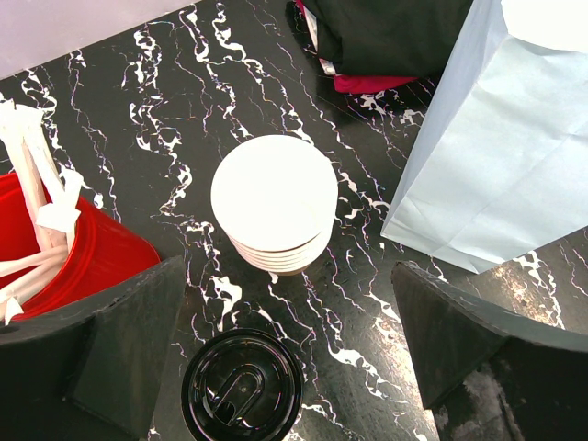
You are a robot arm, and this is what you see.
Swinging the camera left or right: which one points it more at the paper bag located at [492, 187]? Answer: right
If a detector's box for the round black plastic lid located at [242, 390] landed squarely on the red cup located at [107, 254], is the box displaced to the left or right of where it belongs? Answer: left
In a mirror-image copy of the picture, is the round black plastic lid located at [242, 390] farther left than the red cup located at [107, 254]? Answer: yes
